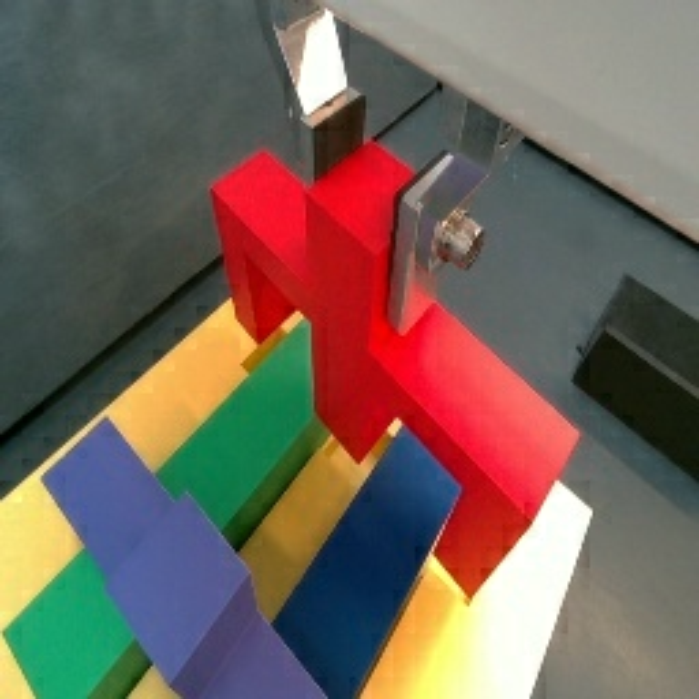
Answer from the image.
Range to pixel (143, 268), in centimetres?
around 32.4 centimetres
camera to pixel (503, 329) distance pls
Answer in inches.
around 14.5 inches
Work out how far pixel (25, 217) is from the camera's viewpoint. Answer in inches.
around 10.9 inches
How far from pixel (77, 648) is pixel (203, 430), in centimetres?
around 7.8 centimetres
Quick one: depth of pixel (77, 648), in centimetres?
around 15.4 centimetres
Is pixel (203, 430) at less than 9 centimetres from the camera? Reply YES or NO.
NO
